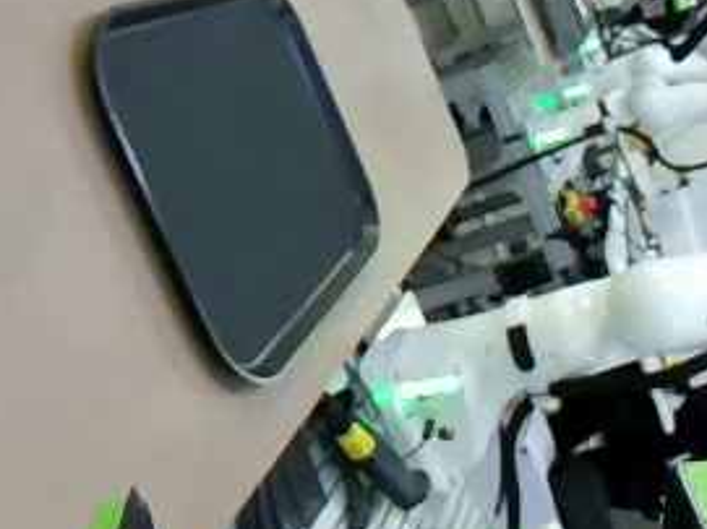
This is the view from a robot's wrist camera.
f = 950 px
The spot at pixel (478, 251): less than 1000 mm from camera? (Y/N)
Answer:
N
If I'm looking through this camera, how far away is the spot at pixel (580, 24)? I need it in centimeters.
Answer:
255.9 cm
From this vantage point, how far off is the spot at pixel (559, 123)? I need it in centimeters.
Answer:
260.0 cm
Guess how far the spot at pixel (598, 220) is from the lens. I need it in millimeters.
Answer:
2670 mm
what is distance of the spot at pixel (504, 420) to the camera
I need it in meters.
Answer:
1.185 m
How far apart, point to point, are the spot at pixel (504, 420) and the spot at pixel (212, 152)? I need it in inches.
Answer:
25.9 in
